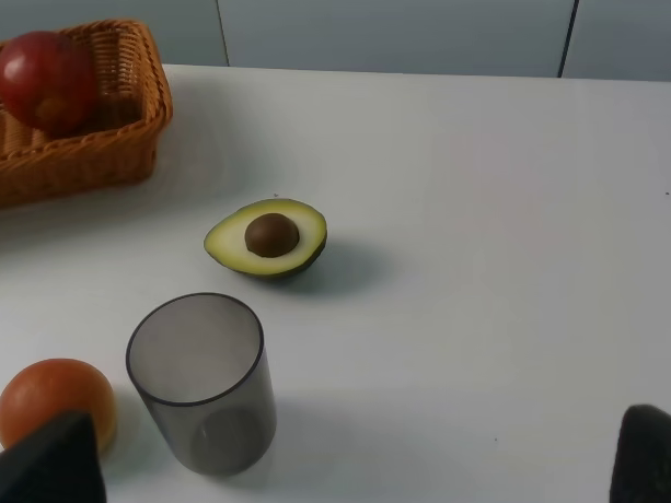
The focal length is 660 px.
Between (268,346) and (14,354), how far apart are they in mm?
174

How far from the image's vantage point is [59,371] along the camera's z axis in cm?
36.7

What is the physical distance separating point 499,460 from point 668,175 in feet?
1.030

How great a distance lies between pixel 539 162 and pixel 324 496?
1.134 feet

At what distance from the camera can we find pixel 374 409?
1.368 feet

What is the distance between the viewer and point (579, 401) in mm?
420

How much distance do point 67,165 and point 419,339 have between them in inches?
12.06

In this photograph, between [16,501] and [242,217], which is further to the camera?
[242,217]

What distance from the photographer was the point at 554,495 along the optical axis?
0.377 meters

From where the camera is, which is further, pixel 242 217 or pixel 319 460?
pixel 242 217

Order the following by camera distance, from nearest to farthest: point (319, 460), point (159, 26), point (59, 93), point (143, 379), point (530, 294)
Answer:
point (143, 379) < point (319, 460) < point (530, 294) < point (59, 93) < point (159, 26)

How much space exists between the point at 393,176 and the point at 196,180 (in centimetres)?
16.8

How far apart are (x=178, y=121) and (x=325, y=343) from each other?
0.944 feet

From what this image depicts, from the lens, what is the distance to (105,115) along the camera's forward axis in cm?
63.1

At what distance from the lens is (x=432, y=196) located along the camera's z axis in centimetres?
55.2

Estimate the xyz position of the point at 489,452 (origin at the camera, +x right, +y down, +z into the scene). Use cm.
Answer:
(9.1, 11.9, 39.6)

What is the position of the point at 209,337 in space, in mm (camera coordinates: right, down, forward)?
(-66, 45, 351)

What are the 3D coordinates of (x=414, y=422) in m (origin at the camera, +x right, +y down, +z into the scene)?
(0.048, 0.105, 0.410)

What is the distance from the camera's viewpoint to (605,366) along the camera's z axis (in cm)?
43.9

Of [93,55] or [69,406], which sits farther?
[93,55]

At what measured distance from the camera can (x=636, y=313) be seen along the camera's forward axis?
470 millimetres

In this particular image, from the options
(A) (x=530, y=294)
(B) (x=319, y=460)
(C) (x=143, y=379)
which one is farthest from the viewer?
(A) (x=530, y=294)

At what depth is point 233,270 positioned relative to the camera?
1.551ft
